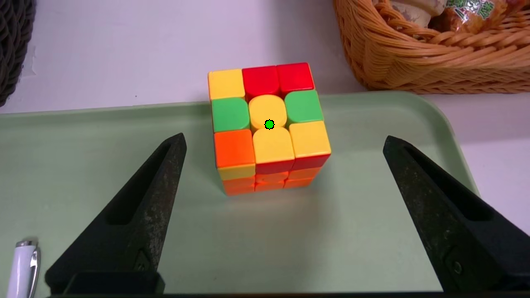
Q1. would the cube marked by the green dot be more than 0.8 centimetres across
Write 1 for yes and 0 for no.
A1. 1

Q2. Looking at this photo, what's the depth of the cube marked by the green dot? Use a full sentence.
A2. Measured from the camera, the cube marked by the green dot is 13.3 centimetres away.

